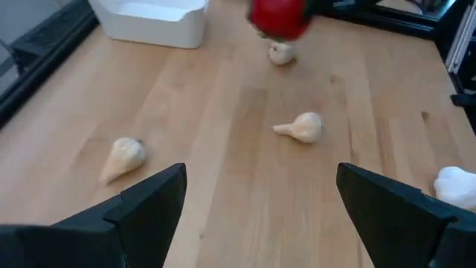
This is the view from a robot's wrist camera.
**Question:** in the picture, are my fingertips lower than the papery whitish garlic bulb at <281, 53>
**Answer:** Yes.

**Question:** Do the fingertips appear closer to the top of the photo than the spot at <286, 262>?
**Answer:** Yes.

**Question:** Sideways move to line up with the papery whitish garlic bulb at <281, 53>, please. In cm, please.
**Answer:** Right: 6.5 cm.

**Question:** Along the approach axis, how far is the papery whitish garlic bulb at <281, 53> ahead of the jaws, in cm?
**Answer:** 37.2 cm.

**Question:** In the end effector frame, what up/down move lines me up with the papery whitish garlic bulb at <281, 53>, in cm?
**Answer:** Up: 4.8 cm.

